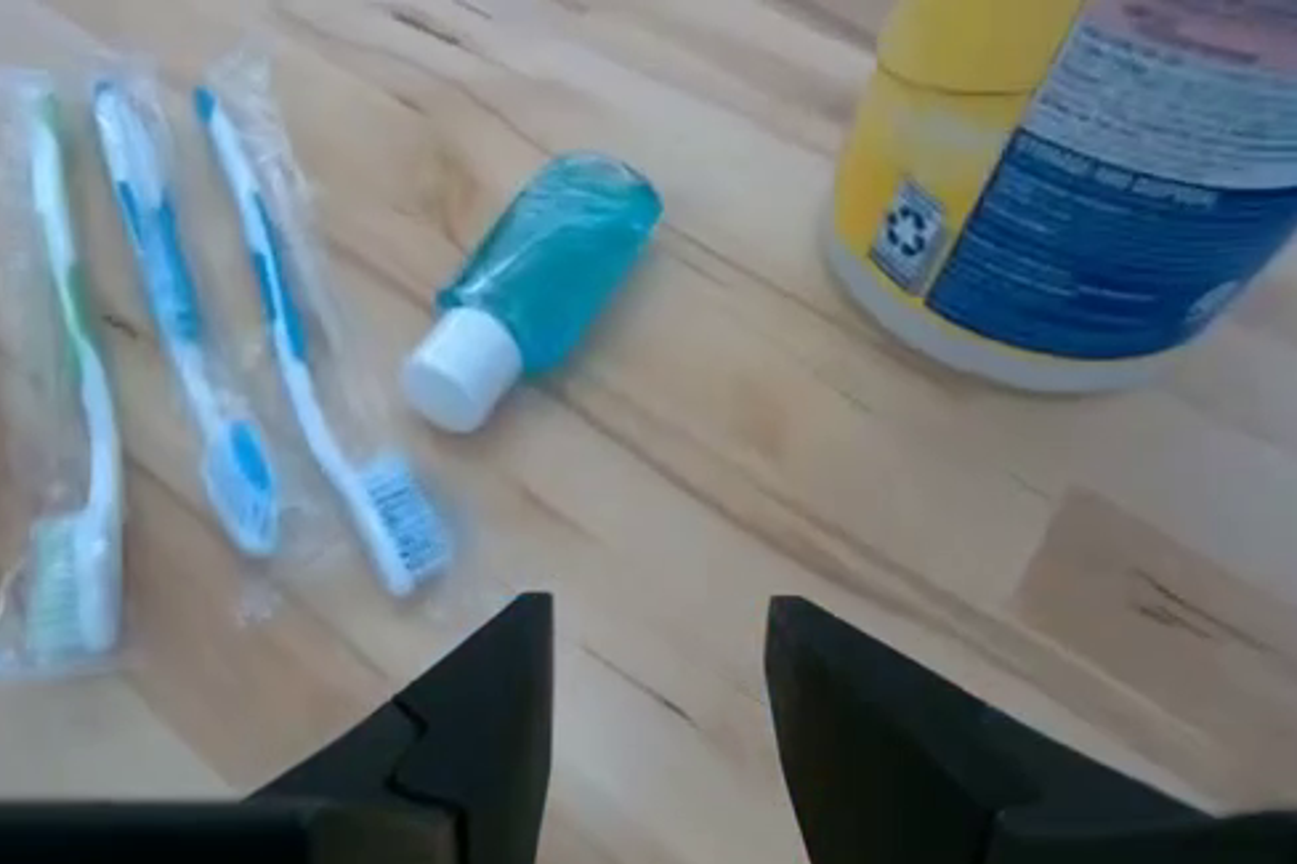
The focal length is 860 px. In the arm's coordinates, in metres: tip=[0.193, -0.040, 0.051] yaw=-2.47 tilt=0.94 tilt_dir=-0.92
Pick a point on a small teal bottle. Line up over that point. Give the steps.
Small teal bottle: pixel (530, 253)
Going straight down, the gripper lands at: (622, 775)
Error right in the image ≈ -0.022 m
Error up in the image ≈ 0.121 m
Image right, in the arm's axes = (cos(yaw), sin(yaw)) = (cos(-2.47), sin(-2.47)) = (-0.783, -0.622)
Image up, in the arm's axes = (-sin(yaw), cos(yaw)) = (0.622, -0.783)
Move = error right × image right + error up × image up = -0.022 × (-0.783, -0.622) + 0.121 × (0.622, -0.783) = (0.092, -0.081) m
New position = tip + move = (0.193, -0.040) + (0.092, -0.081) = (0.285, -0.121) m
Distance to move = √(0.092² + (-0.081)²) = 0.123 m
Lined up already (within 0.02 m)? 0.123 ≥ 0.02, so no
